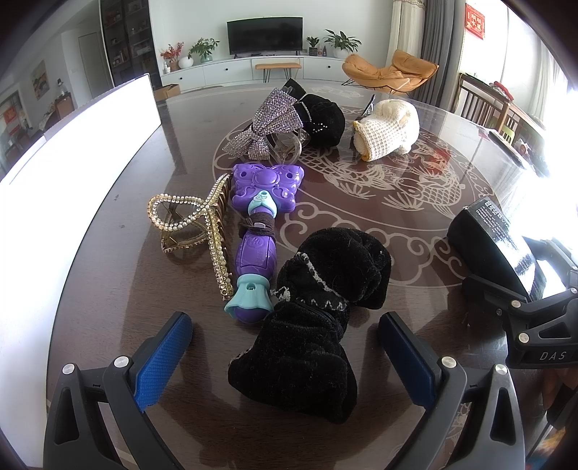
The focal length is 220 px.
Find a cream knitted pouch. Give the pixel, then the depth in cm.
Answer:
(388, 132), 18.3 cm

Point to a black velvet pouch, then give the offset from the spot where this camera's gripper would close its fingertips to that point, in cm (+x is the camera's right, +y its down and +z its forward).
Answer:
[311,325], offset (1.1, -0.7, -4.9)

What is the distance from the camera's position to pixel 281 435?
0.081 meters

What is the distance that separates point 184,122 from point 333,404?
1.277 ft

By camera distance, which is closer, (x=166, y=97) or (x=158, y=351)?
(x=158, y=351)

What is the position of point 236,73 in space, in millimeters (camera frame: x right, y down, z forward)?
(-555, -2121, 1957)

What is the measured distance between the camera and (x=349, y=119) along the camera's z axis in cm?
27.5

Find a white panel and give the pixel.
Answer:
(72, 163)

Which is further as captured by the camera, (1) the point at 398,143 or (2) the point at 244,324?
(1) the point at 398,143

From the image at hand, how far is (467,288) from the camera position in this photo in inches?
4.46

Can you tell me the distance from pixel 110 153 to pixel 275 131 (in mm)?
196

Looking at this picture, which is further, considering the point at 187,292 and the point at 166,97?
the point at 166,97

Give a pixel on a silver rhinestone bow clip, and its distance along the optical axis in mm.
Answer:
(269, 125), 158 mm

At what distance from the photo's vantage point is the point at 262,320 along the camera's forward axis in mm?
116

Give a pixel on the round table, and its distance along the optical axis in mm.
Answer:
(108, 289), 125 mm

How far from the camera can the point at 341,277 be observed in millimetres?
91

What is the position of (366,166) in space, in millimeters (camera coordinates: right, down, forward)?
(83, -87, 200)

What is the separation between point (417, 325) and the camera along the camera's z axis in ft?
0.362

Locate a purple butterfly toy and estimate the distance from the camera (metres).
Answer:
(258, 231), 0.125 metres

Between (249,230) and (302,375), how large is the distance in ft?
0.280

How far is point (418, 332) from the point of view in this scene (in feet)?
0.354

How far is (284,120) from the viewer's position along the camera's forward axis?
0.156 metres

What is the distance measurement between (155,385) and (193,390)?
0.112ft
